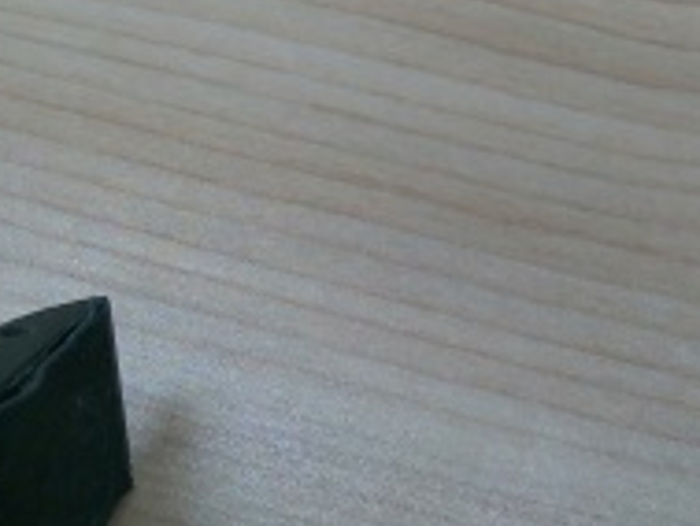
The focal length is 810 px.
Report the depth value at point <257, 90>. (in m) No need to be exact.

0.12

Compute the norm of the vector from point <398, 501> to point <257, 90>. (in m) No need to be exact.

0.07

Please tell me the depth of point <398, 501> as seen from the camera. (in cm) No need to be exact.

9

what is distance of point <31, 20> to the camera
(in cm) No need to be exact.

14

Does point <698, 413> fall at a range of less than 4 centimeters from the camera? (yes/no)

no

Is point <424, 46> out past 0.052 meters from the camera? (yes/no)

yes

